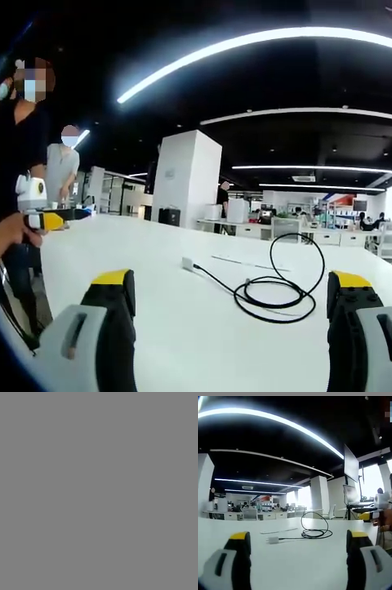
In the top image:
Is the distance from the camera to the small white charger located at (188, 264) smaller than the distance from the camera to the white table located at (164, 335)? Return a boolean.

False

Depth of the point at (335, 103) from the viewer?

Estimated at 1.981 meters.

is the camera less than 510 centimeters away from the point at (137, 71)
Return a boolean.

True

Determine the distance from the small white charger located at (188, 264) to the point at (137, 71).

About 2.888 meters apart.

